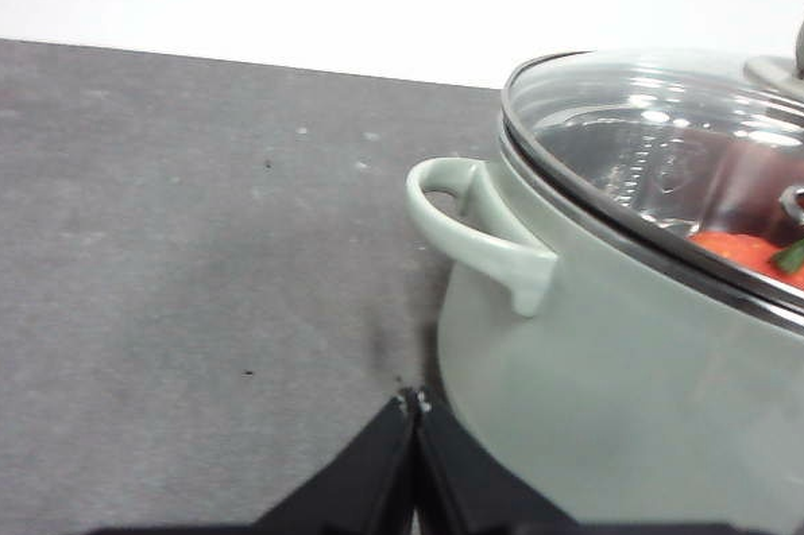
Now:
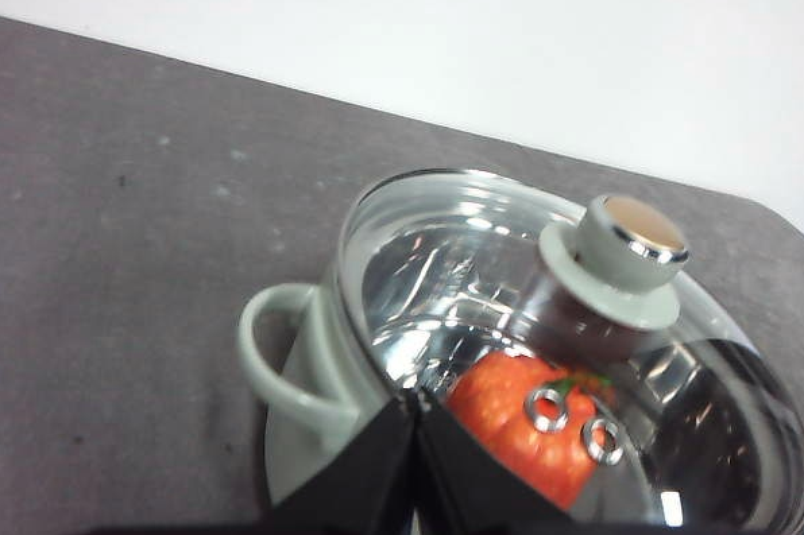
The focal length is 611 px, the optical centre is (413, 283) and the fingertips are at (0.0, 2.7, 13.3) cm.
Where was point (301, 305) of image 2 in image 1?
[468, 177]
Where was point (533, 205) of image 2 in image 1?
[712, 89]
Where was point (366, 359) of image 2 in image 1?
[559, 192]
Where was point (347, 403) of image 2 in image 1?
[541, 247]
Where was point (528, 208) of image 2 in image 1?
[706, 94]
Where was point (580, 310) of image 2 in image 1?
out of view
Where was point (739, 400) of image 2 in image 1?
out of view
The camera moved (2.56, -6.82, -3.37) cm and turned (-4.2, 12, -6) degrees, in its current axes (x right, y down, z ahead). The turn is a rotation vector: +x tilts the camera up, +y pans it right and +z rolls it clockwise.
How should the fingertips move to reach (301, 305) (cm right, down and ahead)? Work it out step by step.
Match in image 1: (468, 177)
Lens distortion: small
With the camera's turn undone = (468, 177) rotated by (4.2, -12, 6) degrees = (353, 130)
Shift in y = 130 - 305 = -175 px
Pixels from centre = 130 - 283 = -153 px
Depth = (focal length × move down - pixels from centre × move ahead) / shift = (611 × (-6.82) - (-153) × (-3.37)) / (-175) = (-4167.02 - 515.61) / (-175) = -4682.63 / (-175) = 26.8 cm
Right of the camera = (x - centre x) × depth / focal length = (301 - 413) × 26.8 / 611 = -4.9 cm
Down from the camera = (y - centre y) × depth / focal length = (305 - 283) × 26.8 / 611 = 1.0 cm
Offset = (right, down, depth) - fingertips = (-4.9, 1.0, 26.8) - (0.0, 2.7, 13.3) = (-4.9, -1.7, 13.5) cm
Is that point where the fingertips would close? no
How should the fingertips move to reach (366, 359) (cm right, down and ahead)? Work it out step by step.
Match in image 1: (559, 192)
Lens distortion: small
With the camera's turn undone = (559, 192) rotated by (4.2, -12, 6) degrees = (440, 158)
Shift in y = 158 - 359 = -201 px
Pixels from centre = 158 - 283 = -125 px
Depth = (focal length × move down - pixels from centre × move ahead) / shift = (611 × (-6.82) - (-125) × (-3.37)) / (-201) = (-4167.02 - 421.25) / (-201) = -4588.27 / (-201) = 22.8 cm
Right of the camera = (x - centre x) × depth / focal length = (366 - 413) × 22.8 / 611 = -1.8 cm
Down from the camera = (y - centre y) × depth / focal length = (359 - 283) × 22.8 / 611 = 2.8 cm
Offset = (right, down, depth) - fingertips = (-1.8, 2.8, 22.8) - (0.0, 2.7, 13.3) = (-1.8, 0.1, 9.5) cm
Is that point where the fingertips would close? no
